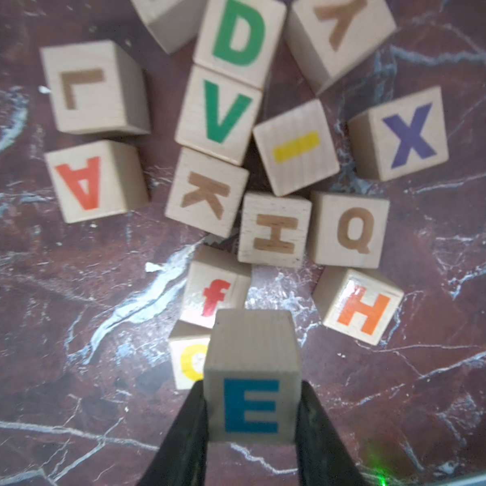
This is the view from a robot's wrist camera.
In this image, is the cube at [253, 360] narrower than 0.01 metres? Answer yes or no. No
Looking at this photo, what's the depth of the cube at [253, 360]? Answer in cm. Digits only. 8.4
